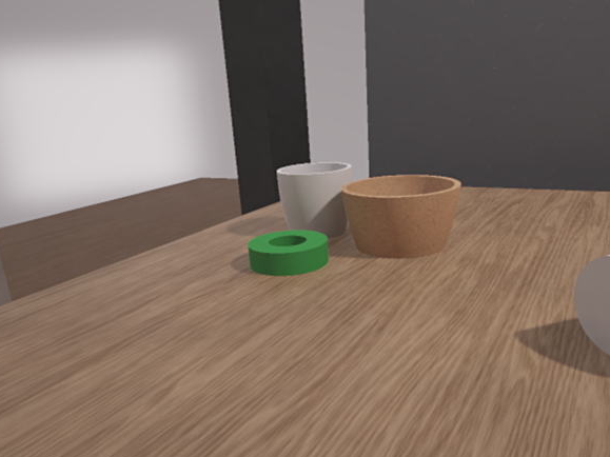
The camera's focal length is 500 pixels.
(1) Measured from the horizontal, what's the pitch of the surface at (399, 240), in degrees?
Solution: 75
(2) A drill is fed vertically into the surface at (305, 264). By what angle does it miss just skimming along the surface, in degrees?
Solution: 0
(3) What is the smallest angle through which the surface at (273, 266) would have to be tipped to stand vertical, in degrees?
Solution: 0
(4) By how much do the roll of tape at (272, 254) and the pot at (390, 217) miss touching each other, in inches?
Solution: 1.0
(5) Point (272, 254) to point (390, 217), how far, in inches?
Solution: 3.8
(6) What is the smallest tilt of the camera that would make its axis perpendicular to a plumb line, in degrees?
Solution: 15
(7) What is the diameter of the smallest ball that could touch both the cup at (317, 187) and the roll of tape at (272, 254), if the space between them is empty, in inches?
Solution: 1.1
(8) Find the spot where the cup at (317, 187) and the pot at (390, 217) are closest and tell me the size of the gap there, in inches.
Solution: 0.3
